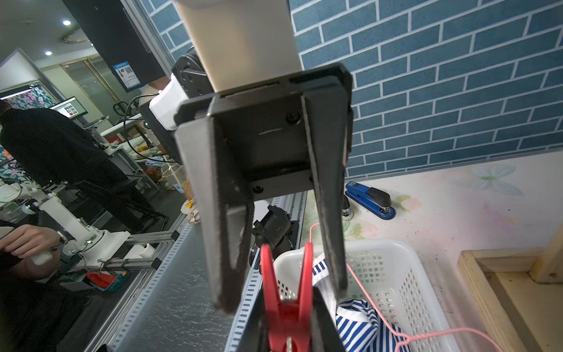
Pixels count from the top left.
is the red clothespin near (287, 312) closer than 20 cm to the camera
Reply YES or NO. YES
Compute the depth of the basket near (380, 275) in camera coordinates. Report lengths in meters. 0.386 m
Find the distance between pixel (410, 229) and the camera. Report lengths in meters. 0.471 m
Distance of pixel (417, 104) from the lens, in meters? 0.544 m
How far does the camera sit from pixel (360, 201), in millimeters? 572 mm
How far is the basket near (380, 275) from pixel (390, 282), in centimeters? 2.1 cm
